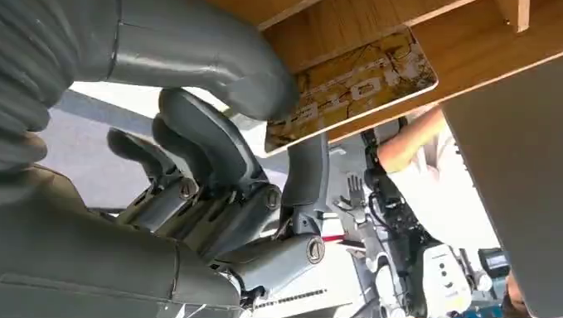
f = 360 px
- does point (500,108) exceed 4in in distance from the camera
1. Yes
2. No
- 1
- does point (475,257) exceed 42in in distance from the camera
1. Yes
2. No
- 1
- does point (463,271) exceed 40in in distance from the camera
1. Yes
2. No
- 1
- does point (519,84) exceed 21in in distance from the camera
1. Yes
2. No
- 2
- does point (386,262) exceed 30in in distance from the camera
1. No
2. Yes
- 2
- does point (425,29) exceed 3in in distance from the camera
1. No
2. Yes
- 2
